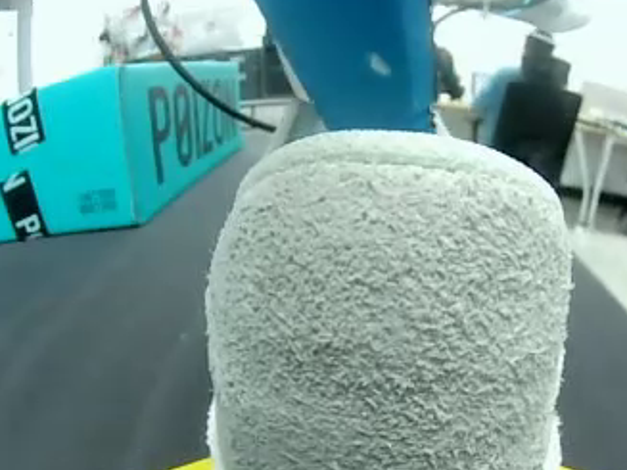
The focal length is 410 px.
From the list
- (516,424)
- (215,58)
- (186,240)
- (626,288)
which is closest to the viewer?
(516,424)

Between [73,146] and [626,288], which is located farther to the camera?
[626,288]

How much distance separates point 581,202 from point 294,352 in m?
3.53

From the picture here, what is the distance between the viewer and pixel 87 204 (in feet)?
1.20

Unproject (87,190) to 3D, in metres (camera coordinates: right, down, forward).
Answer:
(-0.226, -0.053, 0.360)

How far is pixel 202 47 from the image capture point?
8.795 feet

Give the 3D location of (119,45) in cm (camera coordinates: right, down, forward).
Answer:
(-171.7, -170.2, 297.3)

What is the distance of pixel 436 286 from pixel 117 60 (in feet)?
12.41

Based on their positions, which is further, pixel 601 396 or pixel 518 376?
pixel 601 396

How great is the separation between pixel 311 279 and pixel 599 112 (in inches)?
148.27

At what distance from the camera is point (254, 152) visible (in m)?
0.69

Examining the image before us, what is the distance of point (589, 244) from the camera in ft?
7.17

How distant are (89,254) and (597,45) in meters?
3.80

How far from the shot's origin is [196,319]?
0.22 meters

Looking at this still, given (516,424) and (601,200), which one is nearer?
(516,424)

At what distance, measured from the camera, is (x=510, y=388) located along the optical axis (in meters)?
0.05

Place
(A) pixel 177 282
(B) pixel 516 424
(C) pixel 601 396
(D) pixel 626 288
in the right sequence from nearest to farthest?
(B) pixel 516 424
(C) pixel 601 396
(A) pixel 177 282
(D) pixel 626 288

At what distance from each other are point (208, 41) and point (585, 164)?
117.85 inches

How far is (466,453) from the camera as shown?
5.2 centimetres

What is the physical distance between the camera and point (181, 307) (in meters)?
0.23

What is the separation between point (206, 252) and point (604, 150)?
3074 millimetres

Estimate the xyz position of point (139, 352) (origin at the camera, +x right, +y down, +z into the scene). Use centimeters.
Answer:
(-9.5, 5.8, 19.6)

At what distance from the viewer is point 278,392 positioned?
5.8 cm
